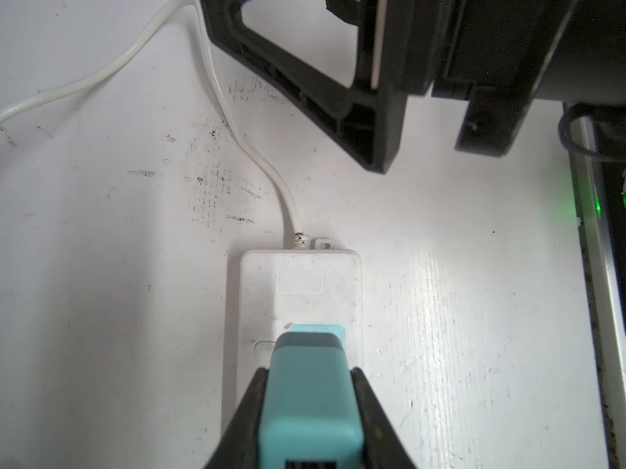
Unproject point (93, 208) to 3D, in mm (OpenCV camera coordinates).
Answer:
(-171, -19, 202)

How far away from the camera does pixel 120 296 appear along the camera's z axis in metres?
0.20

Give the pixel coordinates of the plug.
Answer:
[310, 398]

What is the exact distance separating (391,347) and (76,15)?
1.191 ft

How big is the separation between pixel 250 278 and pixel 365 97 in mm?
130

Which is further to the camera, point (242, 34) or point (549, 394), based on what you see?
point (549, 394)

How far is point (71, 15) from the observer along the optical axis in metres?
0.22

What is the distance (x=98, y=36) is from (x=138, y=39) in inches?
1.41

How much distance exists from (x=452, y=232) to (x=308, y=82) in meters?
0.17

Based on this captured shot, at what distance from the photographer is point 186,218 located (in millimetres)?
202

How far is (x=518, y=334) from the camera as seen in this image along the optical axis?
0.644 feet

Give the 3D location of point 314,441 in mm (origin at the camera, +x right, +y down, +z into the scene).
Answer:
(0, 46, 64)

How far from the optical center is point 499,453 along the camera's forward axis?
188mm

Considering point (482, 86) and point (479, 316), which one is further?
point (479, 316)

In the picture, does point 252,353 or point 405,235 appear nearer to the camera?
point 252,353

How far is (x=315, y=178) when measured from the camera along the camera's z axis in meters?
0.21

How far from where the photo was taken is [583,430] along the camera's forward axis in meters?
0.19

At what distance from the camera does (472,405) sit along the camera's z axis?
0.626 feet
